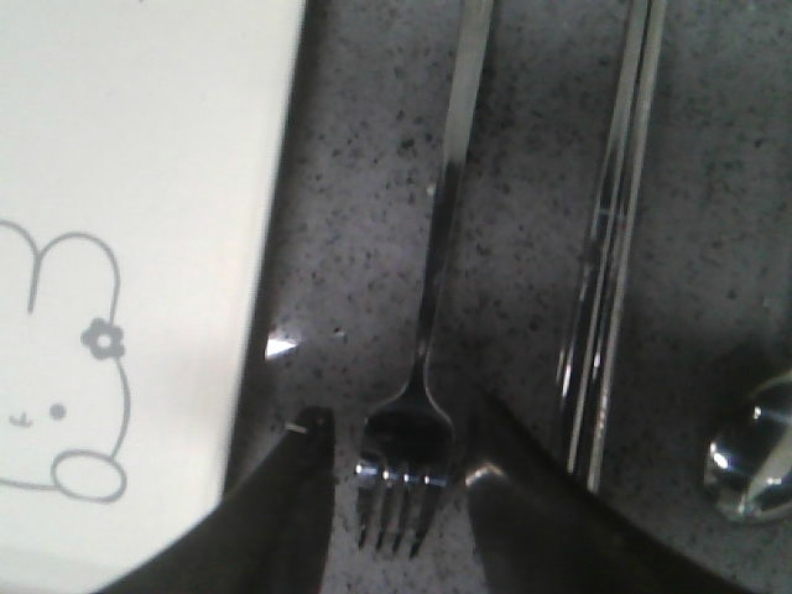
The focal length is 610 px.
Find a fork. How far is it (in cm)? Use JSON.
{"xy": [410, 428], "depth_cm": 16.6}
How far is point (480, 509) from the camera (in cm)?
11.0
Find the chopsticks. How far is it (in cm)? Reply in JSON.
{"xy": [613, 248], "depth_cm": 16.9}
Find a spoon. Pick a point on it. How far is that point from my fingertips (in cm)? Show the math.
Where the fingertips would meet: at (407, 449), depth ≈ 11.7 cm
Spoon: at (754, 459), depth ≈ 17.1 cm
Forward = object depth - fingertip depth = 17.1 - 11.7 = 5.4 cm
Right of the fingertips ≈ 9.8 cm
Down from the fingertips ≈ 1.7 cm
Total distance = √(forward² + right² + down²) = √(5.4² + 9.8² + 1.7²) = 11.3 cm
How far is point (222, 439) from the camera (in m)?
0.166
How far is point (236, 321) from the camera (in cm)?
16.6
